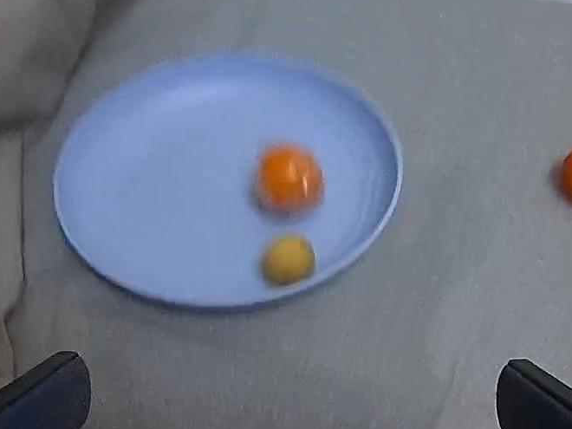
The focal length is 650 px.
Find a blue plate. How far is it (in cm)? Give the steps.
Pixel: (158, 210)
Endpoints: (54, 181), (400, 181)
Span in pixels = 400 − 54 = 346 px
True span ≈ 19.4 cm
Distance from the camera = focal length × true span / span in pixels = 650 × 19.4 / 346 = 36.4 cm
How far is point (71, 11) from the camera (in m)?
0.408
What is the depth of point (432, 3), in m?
0.515
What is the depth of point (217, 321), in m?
0.316
